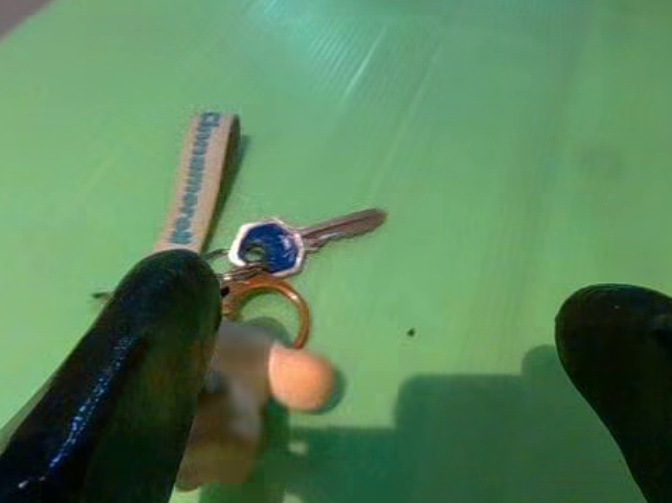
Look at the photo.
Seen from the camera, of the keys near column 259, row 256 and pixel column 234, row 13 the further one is pixel column 234, row 13.
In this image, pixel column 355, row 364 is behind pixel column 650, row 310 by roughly 6.5 cm.
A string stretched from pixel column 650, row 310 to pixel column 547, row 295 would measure 8.0 cm.
